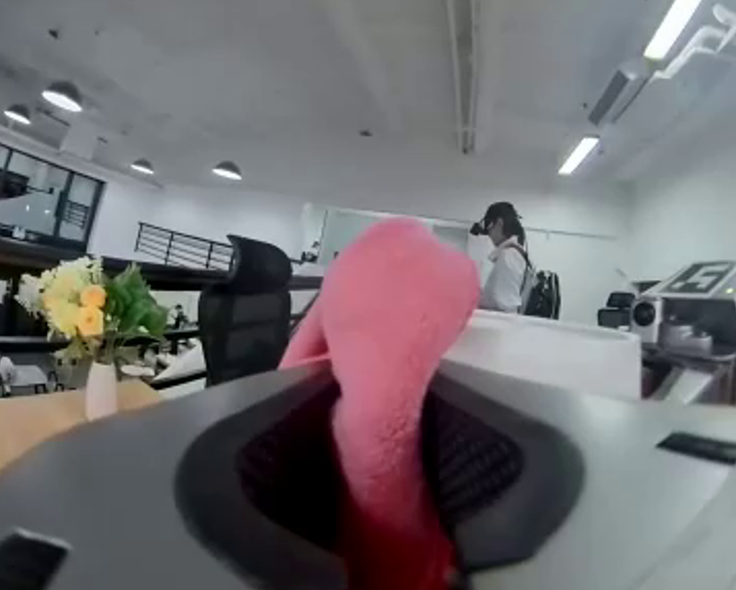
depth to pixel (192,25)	2.38 m
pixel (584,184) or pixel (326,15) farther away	Pixel (584,184)
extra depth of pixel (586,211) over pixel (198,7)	2.22 m
